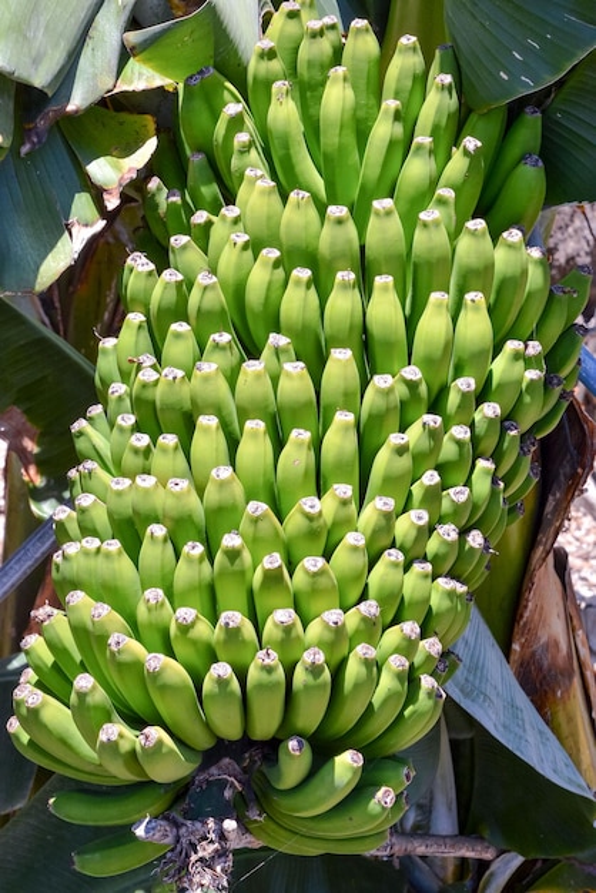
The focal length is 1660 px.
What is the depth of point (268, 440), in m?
1.368
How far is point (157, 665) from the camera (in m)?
1.289
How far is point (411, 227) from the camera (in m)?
1.476
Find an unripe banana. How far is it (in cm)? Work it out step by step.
Position in the image: (340, 136)
Endpoints: (341, 204), (344, 47)
Size in pixels = sqrt((344 - 341)**2 + (204 - 47)**2) = 157 px
Physical size ~ 14.0 cm
Distance from the camera = focal length * physical size / size in pixels = 1660 * 14.0 / 157 = 148.0 cm
